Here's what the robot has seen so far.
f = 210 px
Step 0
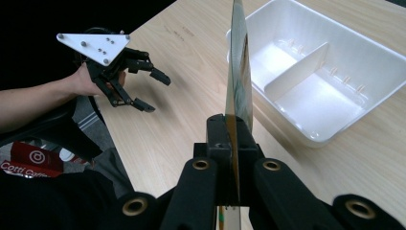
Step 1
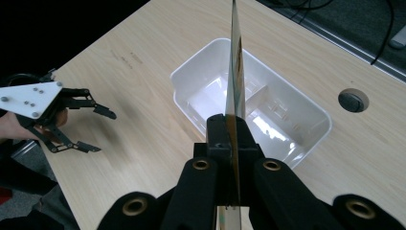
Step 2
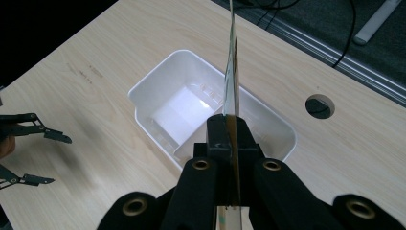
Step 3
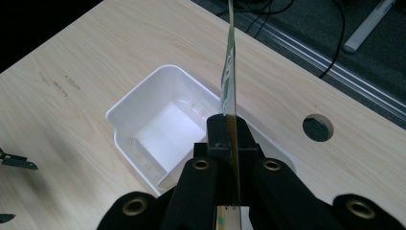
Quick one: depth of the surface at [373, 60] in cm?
~116.7cm

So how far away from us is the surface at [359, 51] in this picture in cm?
~119.3cm

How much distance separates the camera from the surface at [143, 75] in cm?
~41.0cm

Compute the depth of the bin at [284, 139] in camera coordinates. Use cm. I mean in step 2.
~29.7cm

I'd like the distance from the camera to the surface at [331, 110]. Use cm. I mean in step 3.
~35.5cm

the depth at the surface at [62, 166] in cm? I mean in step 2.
~38.8cm

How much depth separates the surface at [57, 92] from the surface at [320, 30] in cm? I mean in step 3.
~85.4cm

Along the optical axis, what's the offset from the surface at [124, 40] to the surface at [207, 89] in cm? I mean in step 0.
~11.3cm

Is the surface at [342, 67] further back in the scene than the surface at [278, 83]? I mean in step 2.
yes

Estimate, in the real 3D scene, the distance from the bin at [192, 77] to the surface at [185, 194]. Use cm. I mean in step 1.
~34.9cm

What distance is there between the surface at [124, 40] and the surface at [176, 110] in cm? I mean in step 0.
~16.6cm

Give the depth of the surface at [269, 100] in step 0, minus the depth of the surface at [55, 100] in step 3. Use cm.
-8.2cm

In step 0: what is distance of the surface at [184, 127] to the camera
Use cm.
~40.4cm

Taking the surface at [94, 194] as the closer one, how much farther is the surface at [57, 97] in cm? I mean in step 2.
~8.8cm

